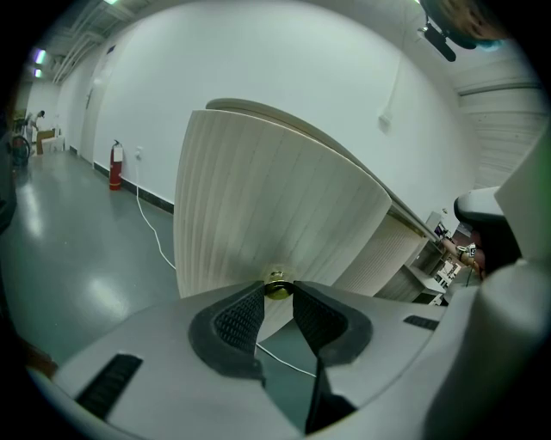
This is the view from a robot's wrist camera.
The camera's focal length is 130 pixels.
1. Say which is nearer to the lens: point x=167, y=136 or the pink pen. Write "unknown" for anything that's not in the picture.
unknown
2. How far apart, point to point, are the glossy brass knob seen at x=277, y=288 and point x=246, y=150? A rough figure will do. Write "unknown" for anything that's not in the picture.
108 mm
3. Which one's further back, point x=387, y=256 or point x=160, y=249?
point x=160, y=249
4. What's the distance from my viewpoint to point x=218, y=125? A rough figure will do.
84 mm
